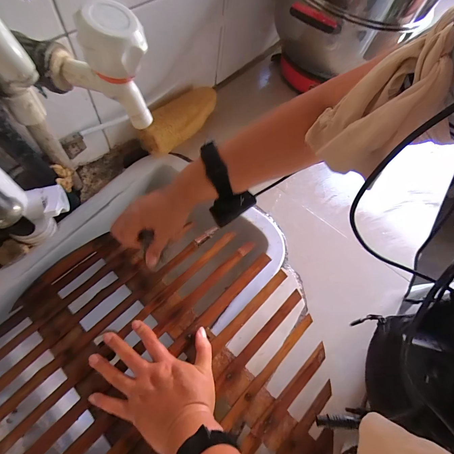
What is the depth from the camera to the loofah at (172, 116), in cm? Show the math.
Edges: (141, 143), (216, 92)
True size across the line of sight ≈ 19.0 cm
Size in pixels = √((216 - 141)² + (143 - 92)²) = 91 px
Focal length ≈ 250 px
Distance from the camera = focal length × true size / size in pixels = 250 × 19.0 / 91 = 52.2 cm
